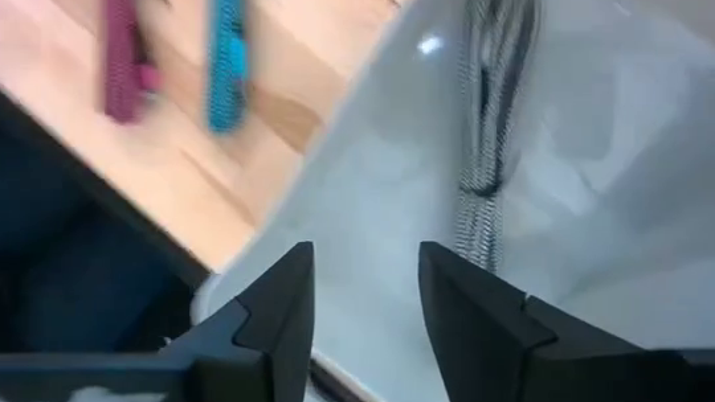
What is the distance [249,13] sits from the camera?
0.663ft

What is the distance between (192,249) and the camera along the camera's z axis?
10.38 inches

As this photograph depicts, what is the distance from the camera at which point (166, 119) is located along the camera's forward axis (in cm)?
23.4

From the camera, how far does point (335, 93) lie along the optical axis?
0.207 meters

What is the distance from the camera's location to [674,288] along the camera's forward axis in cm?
20.2

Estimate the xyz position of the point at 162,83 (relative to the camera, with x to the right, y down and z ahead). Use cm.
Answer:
(-10.6, -6.3, 22.6)

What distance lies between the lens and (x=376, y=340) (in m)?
0.255

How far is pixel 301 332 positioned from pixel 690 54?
179mm

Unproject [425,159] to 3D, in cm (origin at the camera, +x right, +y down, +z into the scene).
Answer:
(3.2, -2.0, 20.6)

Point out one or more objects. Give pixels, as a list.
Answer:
- black-and-white striped cable [483,167]

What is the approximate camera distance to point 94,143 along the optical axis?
0.253 m

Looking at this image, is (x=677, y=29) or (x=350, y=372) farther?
(x=350, y=372)

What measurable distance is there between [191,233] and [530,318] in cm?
22.8

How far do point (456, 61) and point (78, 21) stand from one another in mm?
202

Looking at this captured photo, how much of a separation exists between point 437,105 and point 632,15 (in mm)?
79

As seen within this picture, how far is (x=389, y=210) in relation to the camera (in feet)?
0.727

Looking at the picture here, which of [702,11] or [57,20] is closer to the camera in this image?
[702,11]

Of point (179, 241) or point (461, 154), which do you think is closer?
point (461, 154)
